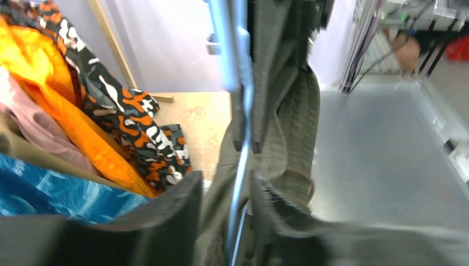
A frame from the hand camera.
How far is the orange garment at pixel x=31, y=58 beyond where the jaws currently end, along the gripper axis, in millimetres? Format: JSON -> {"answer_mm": 199}
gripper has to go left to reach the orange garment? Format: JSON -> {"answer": true}
